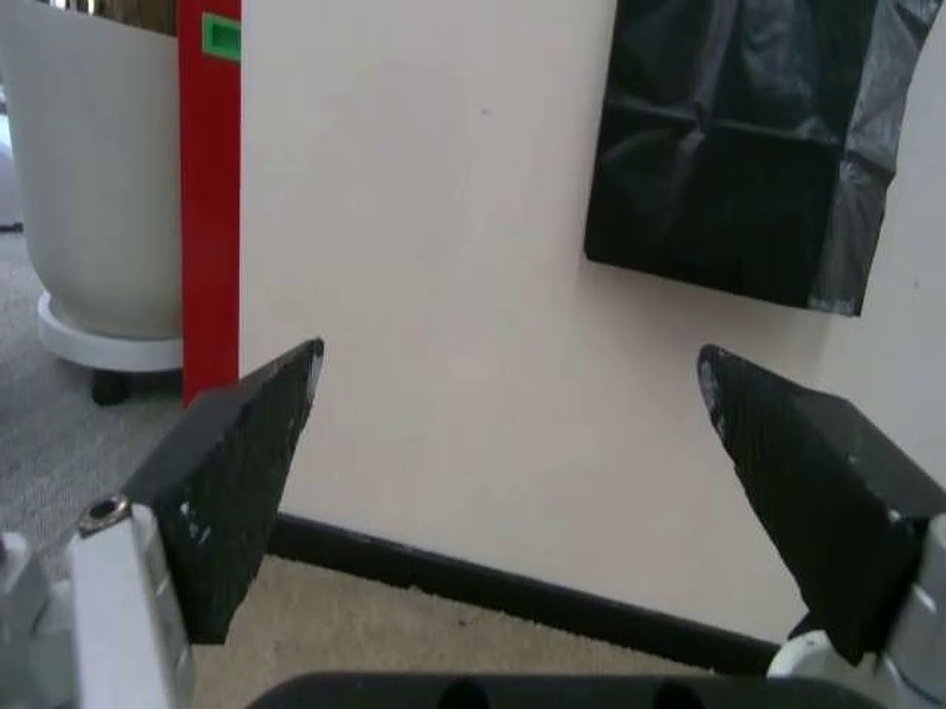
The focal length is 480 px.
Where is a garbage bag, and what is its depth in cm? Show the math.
Pixel: (754, 114)
Endpoints: (603, 116), (894, 157)
Size in pixels = sqrt((894 - 603)^2 + (157 - 116)^2) = 294 px
Physical size ≈ 27.7 cm
Distance = focal length * physical size / size in pixels = 480 * 27.7 / 294 = 45.2 cm
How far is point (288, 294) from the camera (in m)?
0.599
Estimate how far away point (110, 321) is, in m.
0.843
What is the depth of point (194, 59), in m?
0.677
